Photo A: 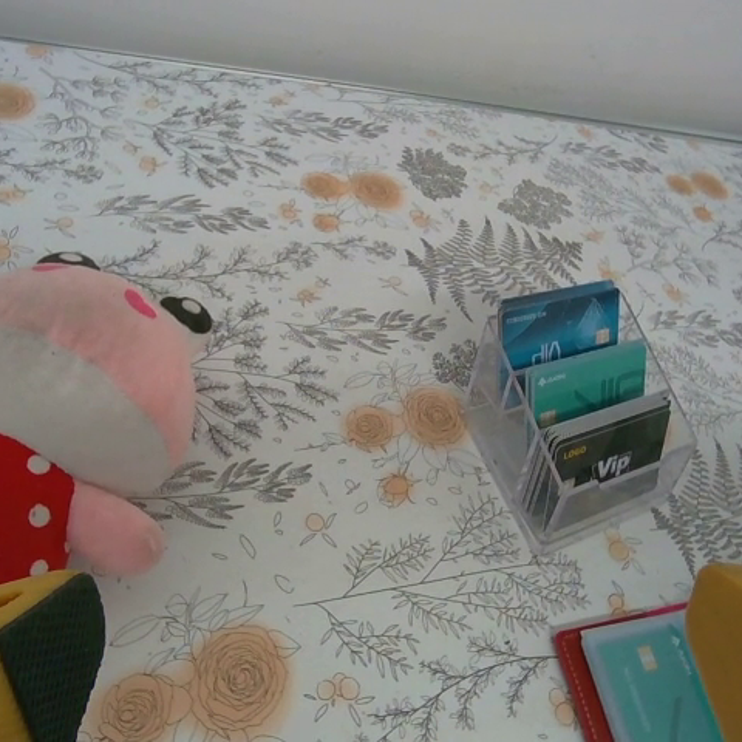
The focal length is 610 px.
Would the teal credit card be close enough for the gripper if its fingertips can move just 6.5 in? No
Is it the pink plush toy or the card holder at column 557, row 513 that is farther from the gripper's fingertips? The card holder
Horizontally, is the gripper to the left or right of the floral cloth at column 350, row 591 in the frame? Right
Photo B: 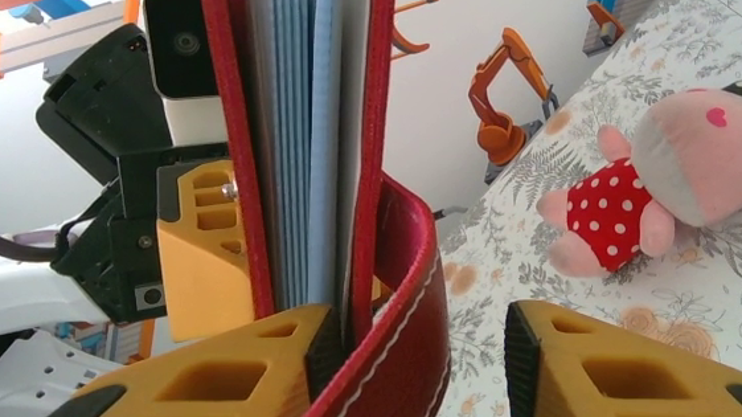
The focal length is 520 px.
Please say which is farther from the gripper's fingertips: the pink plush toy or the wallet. The pink plush toy
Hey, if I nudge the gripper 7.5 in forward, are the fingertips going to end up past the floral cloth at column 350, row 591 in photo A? Yes
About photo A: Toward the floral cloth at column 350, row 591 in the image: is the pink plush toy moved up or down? Down
